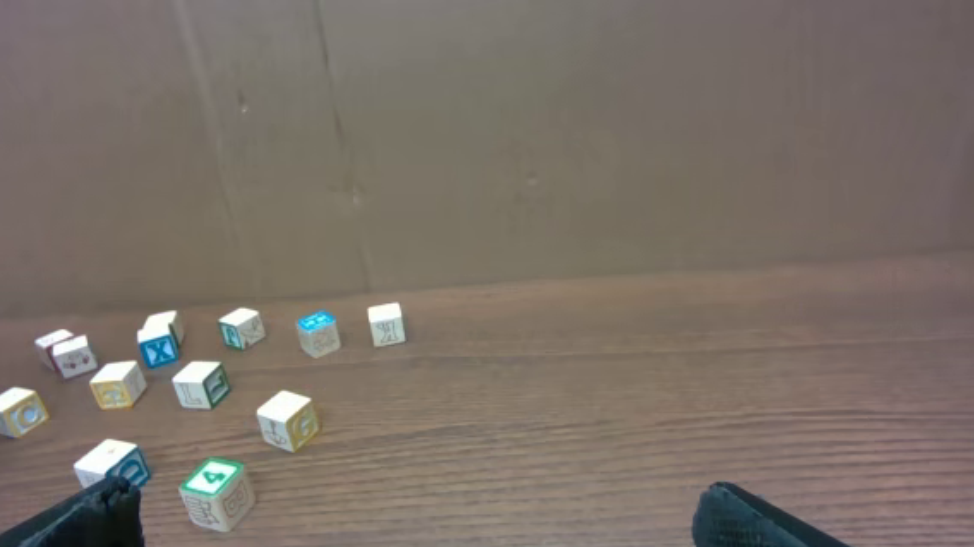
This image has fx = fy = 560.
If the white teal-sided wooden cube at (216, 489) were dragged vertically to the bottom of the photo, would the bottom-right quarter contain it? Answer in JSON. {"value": "no"}
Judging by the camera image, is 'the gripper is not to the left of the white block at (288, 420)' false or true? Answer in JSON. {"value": "true"}
